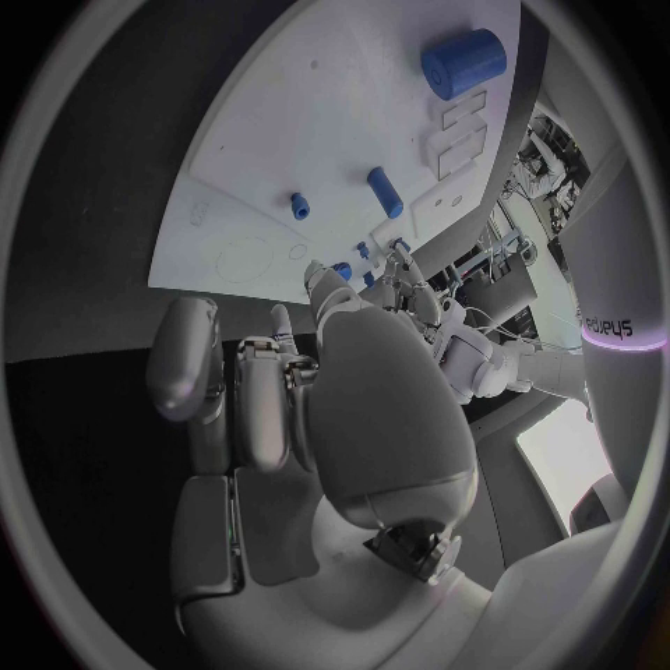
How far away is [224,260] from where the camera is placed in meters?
0.163

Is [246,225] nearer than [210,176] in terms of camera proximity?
No

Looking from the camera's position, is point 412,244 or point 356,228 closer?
point 356,228

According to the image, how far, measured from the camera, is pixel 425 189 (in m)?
0.199

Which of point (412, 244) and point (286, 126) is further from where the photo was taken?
point (412, 244)

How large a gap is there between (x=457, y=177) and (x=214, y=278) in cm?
31.7

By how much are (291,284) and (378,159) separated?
0.176 metres

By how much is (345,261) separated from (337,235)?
69mm

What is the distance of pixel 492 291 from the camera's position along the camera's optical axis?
115.6 cm

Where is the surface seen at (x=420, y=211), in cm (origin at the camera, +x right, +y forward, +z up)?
(13.0, 22.8, 14.0)

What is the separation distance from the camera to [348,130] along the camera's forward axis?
0.098m

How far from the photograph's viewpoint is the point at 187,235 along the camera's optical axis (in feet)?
0.386

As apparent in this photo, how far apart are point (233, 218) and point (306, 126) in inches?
3.25

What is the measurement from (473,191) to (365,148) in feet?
0.837

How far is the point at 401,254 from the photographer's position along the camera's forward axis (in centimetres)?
27.7

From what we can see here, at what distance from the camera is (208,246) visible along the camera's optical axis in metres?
0.139

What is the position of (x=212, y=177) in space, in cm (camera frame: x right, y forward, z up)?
(-7.0, 8.5, 7.5)

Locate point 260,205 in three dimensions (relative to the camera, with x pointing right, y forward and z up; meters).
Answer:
(-0.051, 0.121, 0.076)

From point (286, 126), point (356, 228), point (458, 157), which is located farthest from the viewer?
point (356, 228)

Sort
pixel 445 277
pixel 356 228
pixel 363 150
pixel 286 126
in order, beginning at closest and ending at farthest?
1. pixel 286 126
2. pixel 363 150
3. pixel 356 228
4. pixel 445 277

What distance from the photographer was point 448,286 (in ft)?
4.693

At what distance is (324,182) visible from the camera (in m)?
0.128

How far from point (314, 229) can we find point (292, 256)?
0.051 metres
